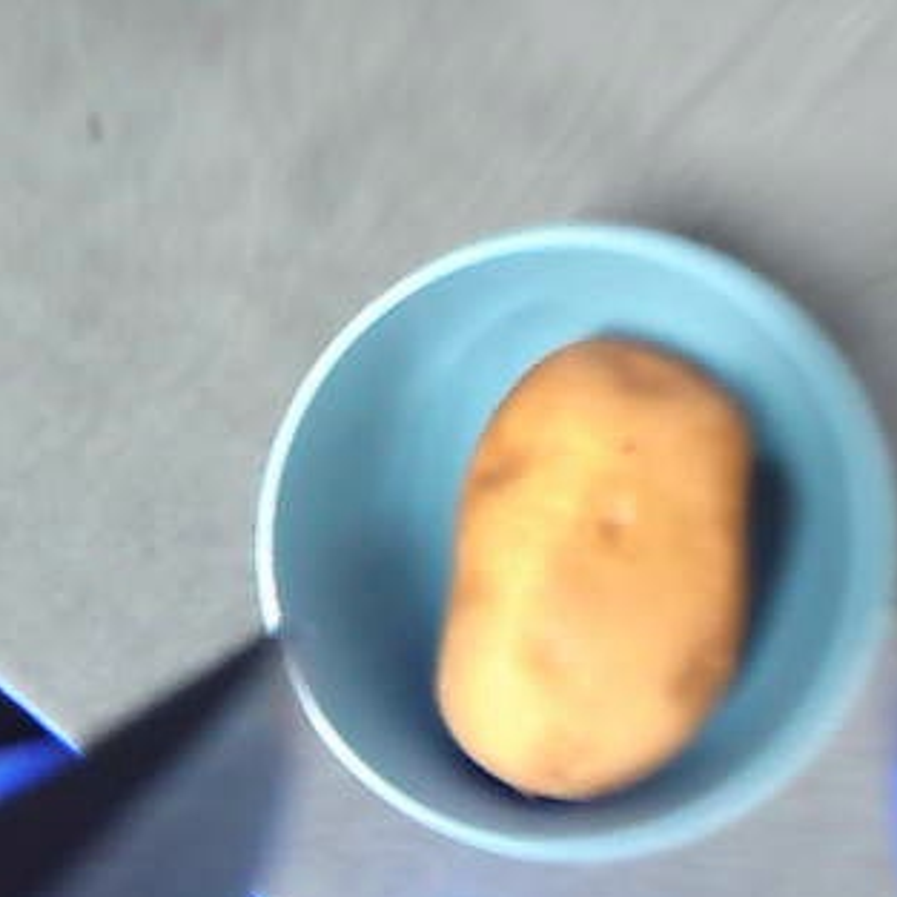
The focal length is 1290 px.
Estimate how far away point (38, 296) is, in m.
0.30
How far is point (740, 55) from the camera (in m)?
0.30
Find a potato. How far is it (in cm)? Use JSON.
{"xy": [600, 580], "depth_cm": 24.8}
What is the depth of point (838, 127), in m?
0.30
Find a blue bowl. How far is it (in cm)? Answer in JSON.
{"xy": [391, 411], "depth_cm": 27.0}
